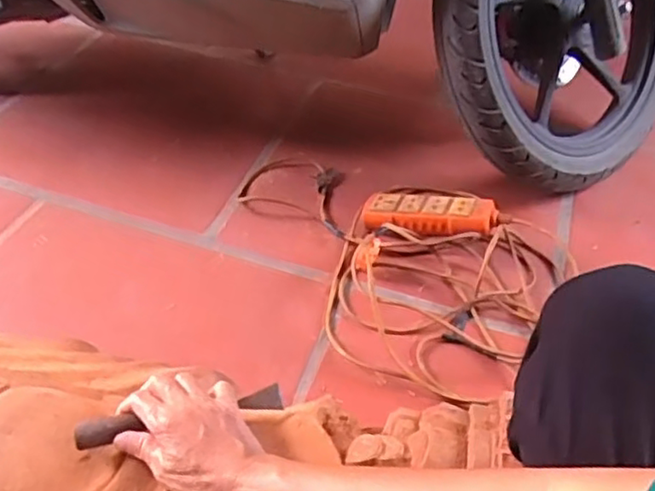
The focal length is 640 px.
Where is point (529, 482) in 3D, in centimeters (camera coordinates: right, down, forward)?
(11.6, 13.6, 37.2)

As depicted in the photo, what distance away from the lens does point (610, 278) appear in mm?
420

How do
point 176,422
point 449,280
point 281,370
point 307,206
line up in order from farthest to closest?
point 307,206 → point 449,280 → point 281,370 → point 176,422

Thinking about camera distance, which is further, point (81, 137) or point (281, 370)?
point (81, 137)

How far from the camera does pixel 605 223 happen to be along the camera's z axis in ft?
3.33

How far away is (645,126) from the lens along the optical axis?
1144mm

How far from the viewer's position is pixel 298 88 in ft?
4.30

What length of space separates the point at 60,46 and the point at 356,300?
86.9 cm

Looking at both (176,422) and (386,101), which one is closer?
(176,422)

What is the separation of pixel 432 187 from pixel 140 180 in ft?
1.60

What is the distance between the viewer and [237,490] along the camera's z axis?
47.4 centimetres

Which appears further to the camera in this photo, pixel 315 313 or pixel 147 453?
pixel 315 313

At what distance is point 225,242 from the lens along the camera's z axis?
971 mm

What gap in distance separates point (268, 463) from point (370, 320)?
16.22 inches

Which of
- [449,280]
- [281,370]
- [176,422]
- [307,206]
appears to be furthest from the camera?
[307,206]

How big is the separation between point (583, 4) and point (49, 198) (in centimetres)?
87.7

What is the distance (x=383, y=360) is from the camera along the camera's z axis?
0.82 meters

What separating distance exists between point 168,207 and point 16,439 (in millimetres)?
572

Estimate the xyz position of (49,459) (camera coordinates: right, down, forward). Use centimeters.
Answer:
(-23.3, 18.0, 54.1)

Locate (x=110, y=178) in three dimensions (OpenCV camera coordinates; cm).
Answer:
(-35.9, -11.1, 106.6)

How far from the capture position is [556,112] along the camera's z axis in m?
1.24

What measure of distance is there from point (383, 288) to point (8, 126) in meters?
0.72

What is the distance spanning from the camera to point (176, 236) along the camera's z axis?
3.180ft
